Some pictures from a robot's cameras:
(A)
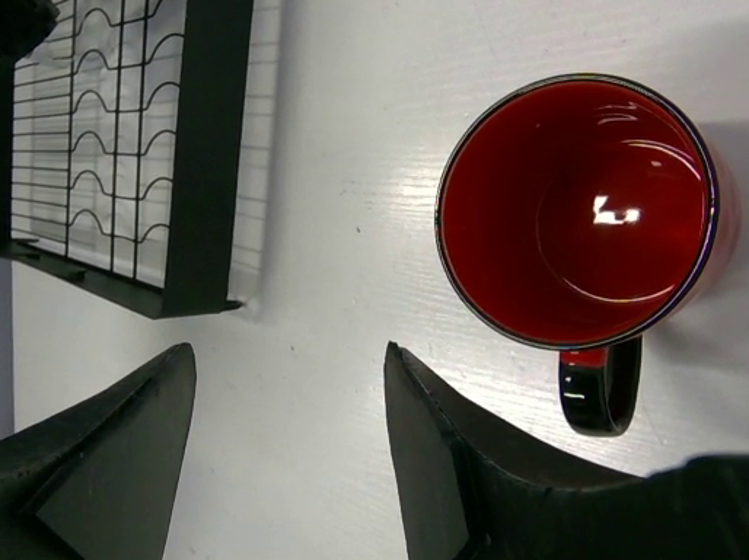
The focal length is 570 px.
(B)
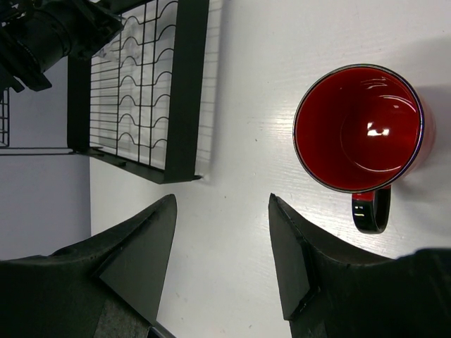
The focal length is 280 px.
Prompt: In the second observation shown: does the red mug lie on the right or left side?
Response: right

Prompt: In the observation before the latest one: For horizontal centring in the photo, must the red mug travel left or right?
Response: left

